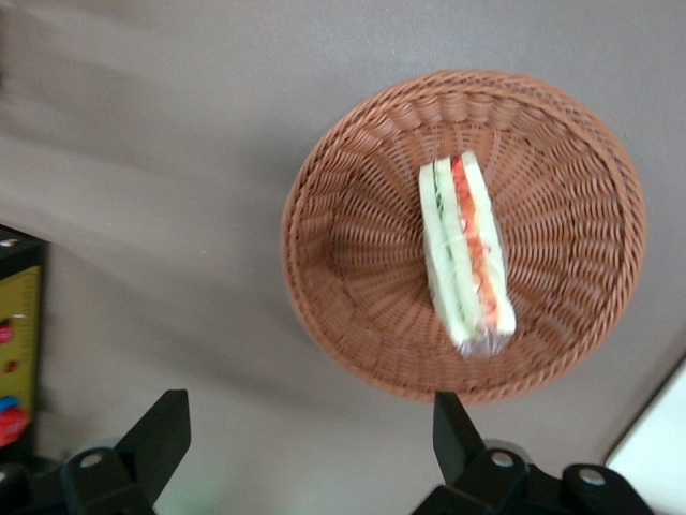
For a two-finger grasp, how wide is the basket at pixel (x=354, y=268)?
28.8 centimeters.
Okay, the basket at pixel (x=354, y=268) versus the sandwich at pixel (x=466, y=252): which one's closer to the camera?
The sandwich.
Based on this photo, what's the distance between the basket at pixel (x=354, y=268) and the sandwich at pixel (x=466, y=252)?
13.1 centimeters.
